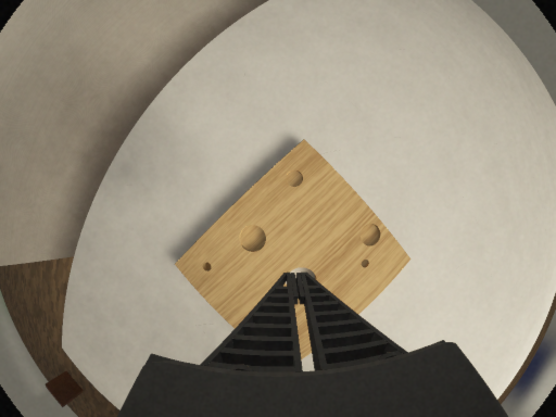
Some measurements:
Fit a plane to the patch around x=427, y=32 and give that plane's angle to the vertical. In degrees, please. 90
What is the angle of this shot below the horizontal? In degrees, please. 86
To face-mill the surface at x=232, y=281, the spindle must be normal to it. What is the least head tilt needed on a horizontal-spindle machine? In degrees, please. 90
